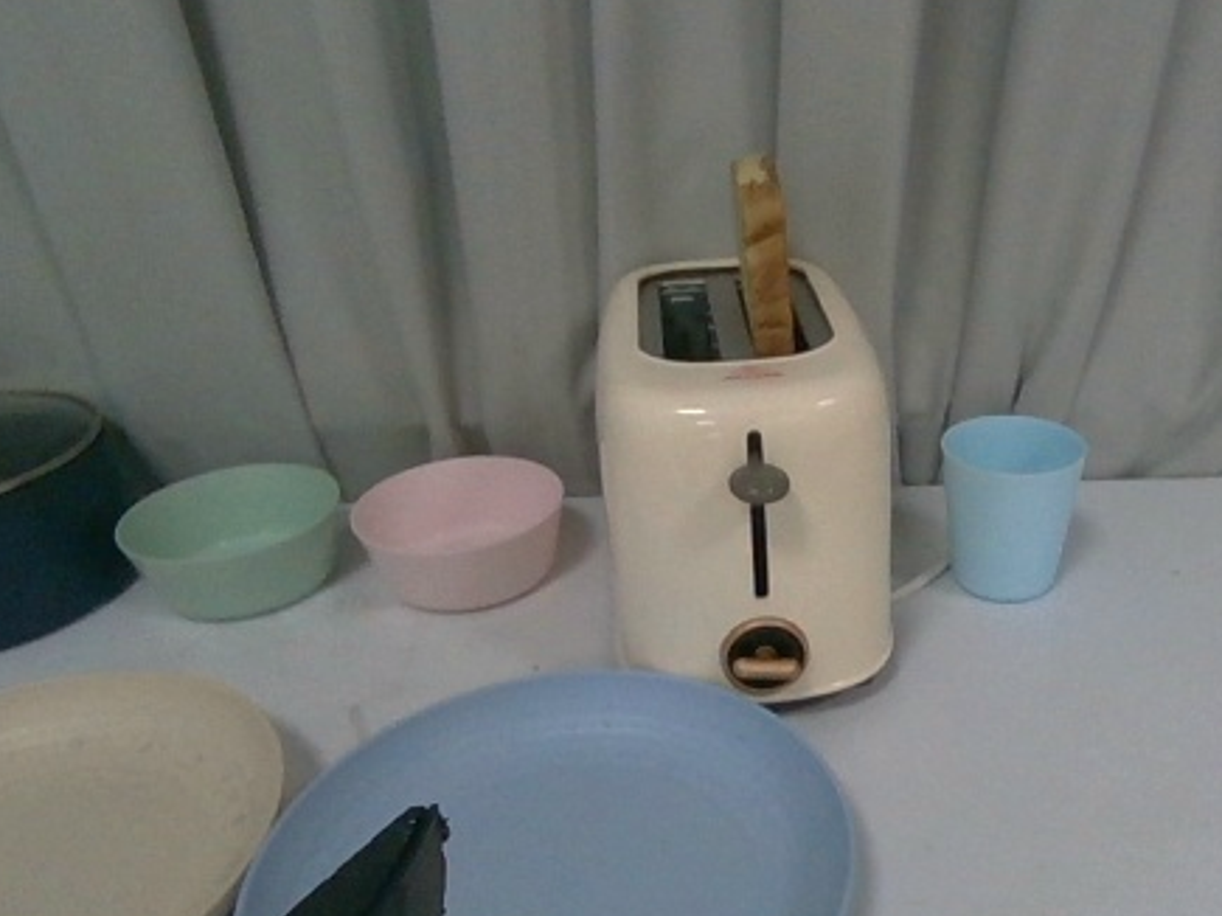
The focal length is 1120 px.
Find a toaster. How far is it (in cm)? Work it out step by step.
Position in the image: (743, 456)
Opposite edges: (603, 482), (889, 478)
Apparent size = √((889 − 603)² + (482 − 478)²) = 286 px
Physical size ≈ 12.6 cm
Distance = focal length × physical size ÷ apparent size = 1120 × 12.6 ÷ 286 = 49.3 cm
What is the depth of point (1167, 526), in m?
0.68
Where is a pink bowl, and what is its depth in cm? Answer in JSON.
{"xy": [456, 563], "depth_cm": 60.3}
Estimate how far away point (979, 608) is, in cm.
61.3
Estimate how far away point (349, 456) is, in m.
0.71
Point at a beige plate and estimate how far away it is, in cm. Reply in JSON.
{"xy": [68, 827], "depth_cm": 47.3}
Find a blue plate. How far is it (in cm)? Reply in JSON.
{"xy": [647, 849], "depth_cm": 45.5}
